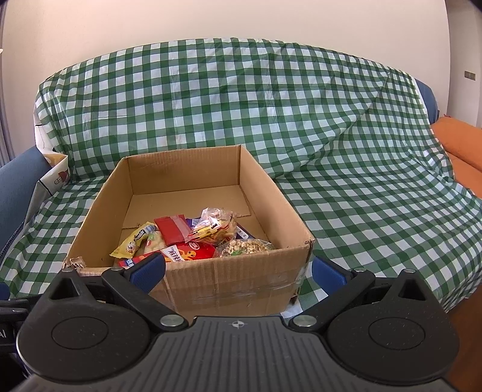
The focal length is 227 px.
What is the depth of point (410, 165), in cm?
71.9
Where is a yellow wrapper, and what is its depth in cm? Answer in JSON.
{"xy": [134, 239], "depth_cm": 33.9}
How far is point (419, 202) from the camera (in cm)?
54.0
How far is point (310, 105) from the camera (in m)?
0.725
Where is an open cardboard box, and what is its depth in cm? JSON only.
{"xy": [228, 289], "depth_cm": 23.8}
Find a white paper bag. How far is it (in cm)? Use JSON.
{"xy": [57, 176], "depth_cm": 53.4}
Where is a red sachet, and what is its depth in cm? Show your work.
Location: (173, 227)
Edge pixels: (161, 234), (186, 222)
Span in pixels = √((186 - 161)² + (234 - 222)²) = 28 px
Physical span ≈ 4.6 cm
Distance from the camera = focal length × physical span / span in pixels = 227 × 4.6 / 28 = 37.3 cm
